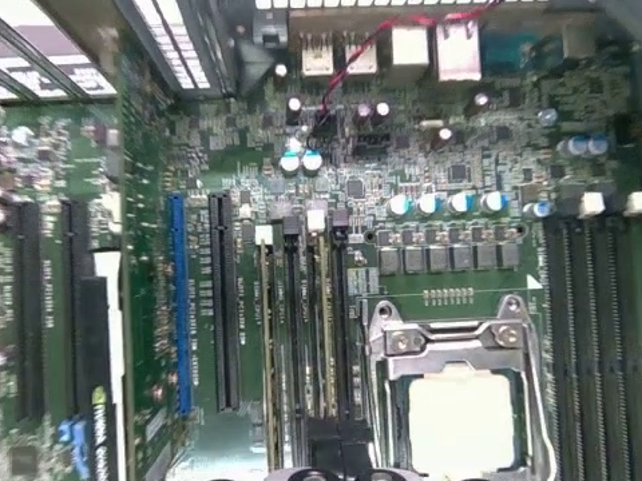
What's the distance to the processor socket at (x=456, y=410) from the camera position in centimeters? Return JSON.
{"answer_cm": 22.1}

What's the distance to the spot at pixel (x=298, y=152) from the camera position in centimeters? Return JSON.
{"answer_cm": 22.7}

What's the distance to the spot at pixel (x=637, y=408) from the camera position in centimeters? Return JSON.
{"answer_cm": 23.1}

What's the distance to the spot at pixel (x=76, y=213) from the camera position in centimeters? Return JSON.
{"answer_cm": 22.0}

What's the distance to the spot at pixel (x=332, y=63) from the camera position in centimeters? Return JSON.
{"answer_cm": 21.6}

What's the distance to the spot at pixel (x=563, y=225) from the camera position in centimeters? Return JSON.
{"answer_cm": 23.0}

